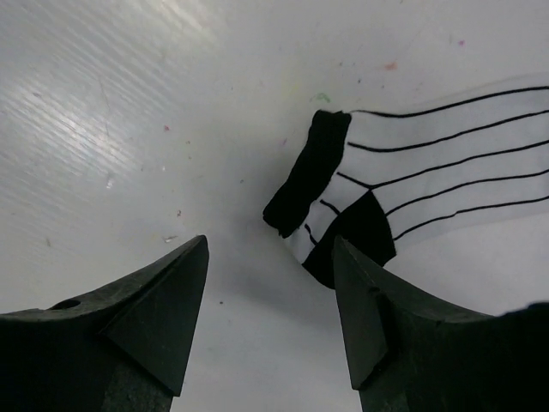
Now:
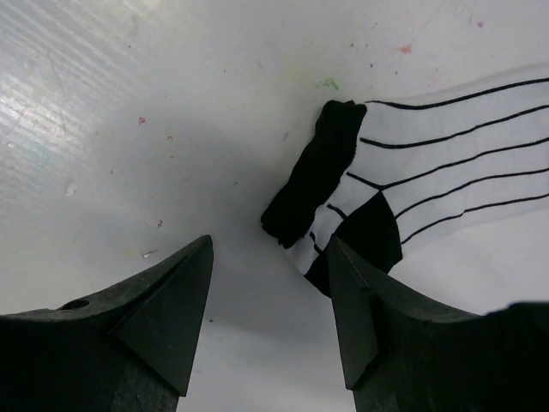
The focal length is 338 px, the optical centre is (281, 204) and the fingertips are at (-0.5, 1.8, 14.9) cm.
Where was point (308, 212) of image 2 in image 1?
[303, 206]
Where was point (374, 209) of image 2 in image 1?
[365, 207]
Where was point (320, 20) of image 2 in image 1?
[312, 45]
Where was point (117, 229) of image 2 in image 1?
[145, 217]
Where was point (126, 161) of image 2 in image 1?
[153, 161]
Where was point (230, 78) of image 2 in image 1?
[236, 94]
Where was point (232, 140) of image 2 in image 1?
[239, 144]
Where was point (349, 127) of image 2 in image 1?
[337, 133]
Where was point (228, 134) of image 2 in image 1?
[236, 139]
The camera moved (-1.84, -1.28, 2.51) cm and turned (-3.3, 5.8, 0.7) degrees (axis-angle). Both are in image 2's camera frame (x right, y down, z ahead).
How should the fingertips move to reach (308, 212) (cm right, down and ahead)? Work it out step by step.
Match in image 1: (303, 206)
Lens distortion: small
Corrected for the turn = (303, 206) rotated by (3.3, -5.8, -0.7) degrees = (269, 186)
Shift in x = 269 - 308 = -39 px
Pixels from centre = 269 - 281 = -12 px
Depth = (focal length * move right - pixels from centre * move ahead) / shift = (338 * (-1.84) - (-12) * 2.51) / (-39) = (-621.92 - (-30.12)) / (-39) = -591.8 / (-39) = 15.2 cm
Right of the camera = (x - centre x) * depth / focal length = (308 - 281) * 15.2 / 338 = 1.2 cm
Down from the camera = (y - centre y) * depth / focal length = (212 - 204) * 15.2 / 338 = 0.4 cm
Offset = (right, down, depth) - fingertips = (1.2, 0.4, 15.2) - (-0.5, 1.8, 14.9) = (1.7, -1.4, 0.3) cm
Is that point where the fingertips would close? maybe
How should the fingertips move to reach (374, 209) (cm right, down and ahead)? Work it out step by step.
Match in image 1: (365, 207)
Lens distortion: small
Corrected for the turn = (365, 207) rotated by (3.3, -5.8, -0.7) degrees = (329, 187)
Shift in x = 329 - 374 = -45 px
Pixels from centre = 329 - 281 = 48 px
Depth = (focal length * move right - pixels from centre * move ahead) / shift = (338 * (-1.84) - 48 * 2.51) / (-45) = (-621.92 - 120.48) / (-45) = -742.4 / (-45) = 16.5 cm
Right of the camera = (x - centre x) * depth / focal length = (374 - 281) * 16.5 / 338 = 4.5 cm
Down from the camera = (y - centre y) * depth / focal length = (209 - 204) * 16.5 / 338 = 0.2 cm
Offset = (right, down, depth) - fingertips = (4.5, 0.2, 16.5) - (-0.5, 1.8, 14.9) = (5.0, -1.6, 1.6) cm
Is that point where the fingertips would close? no
